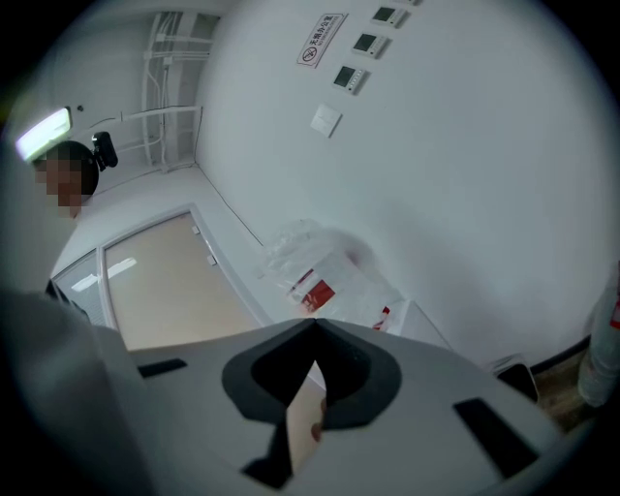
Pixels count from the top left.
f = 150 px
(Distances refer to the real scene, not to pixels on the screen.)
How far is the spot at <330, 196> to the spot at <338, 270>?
About 255 mm, straight-line.
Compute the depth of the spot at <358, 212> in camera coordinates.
Looks like 454 mm.
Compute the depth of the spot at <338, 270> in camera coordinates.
Its depth is about 430 mm.
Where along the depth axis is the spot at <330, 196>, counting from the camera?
It's about 492 mm away.
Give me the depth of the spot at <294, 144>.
Maybe 489 mm.
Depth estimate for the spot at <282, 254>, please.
Somewhere near 409 mm.
